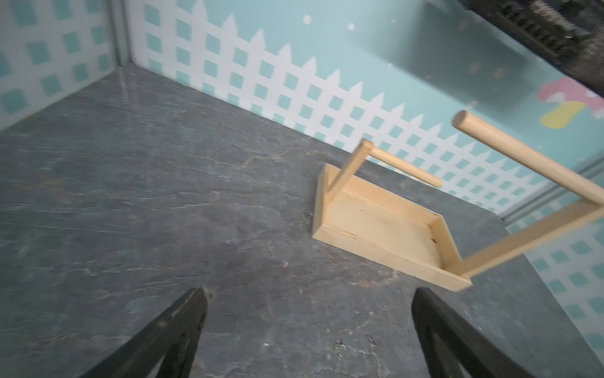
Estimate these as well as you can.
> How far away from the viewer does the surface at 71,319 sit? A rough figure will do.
19 centimetres.
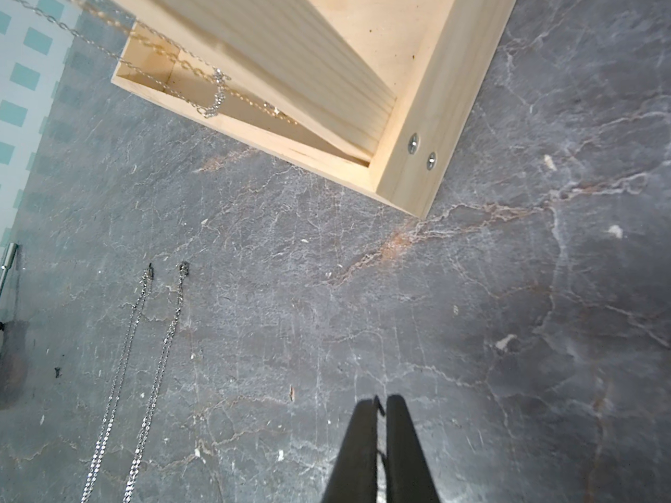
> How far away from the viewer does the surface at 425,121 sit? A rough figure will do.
12 centimetres.
